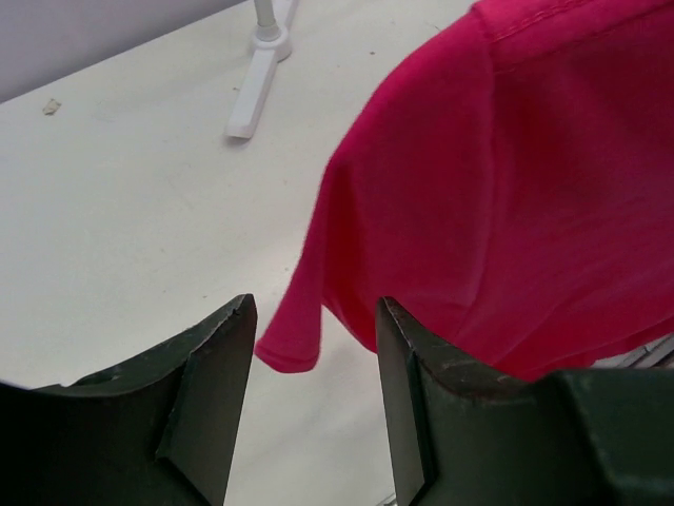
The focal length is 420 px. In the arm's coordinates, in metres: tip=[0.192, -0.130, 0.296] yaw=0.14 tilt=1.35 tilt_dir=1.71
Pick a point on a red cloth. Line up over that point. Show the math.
Red cloth: at (471, 195)
Going straight down, the gripper lands at: (331, 405)
Error right in the picture ≈ 0.055 m
Error up in the picture ≈ 0.032 m
Picture right, in the arm's axes = (cos(yaw), sin(yaw)) = (cos(0.14), sin(0.14)) = (0.990, 0.140)
Picture up, in the arm's axes = (-sin(yaw), cos(yaw)) = (-0.140, 0.990)
Move = error right × picture right + error up × picture up = 0.055 × (0.990, 0.140) + 0.032 × (-0.140, 0.990) = (0.050, 0.039) m
Target = tip + move = (0.192, -0.130) + (0.050, 0.039) = (0.242, -0.091) m
Distance to move = √(0.050² + 0.039²) = 0.063 m
Already lined up (within 0.02 m)? 0.063 ≥ 0.02, so no
